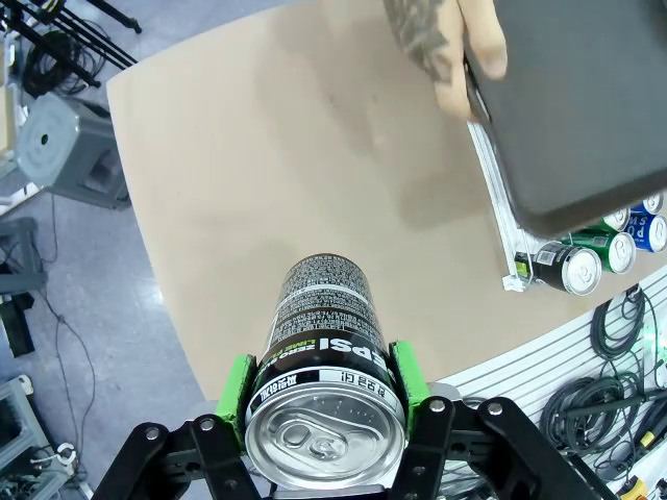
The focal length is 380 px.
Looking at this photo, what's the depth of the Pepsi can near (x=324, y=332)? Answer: 13.0 centimetres.
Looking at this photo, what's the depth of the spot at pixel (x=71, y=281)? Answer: 137.9 centimetres.
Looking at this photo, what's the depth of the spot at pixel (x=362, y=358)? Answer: 11.9 centimetres.
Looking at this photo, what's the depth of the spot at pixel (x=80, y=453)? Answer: 146.9 centimetres.
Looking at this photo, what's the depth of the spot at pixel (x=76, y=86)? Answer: 130.7 centimetres.
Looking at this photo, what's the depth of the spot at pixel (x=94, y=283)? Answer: 138.0 centimetres.
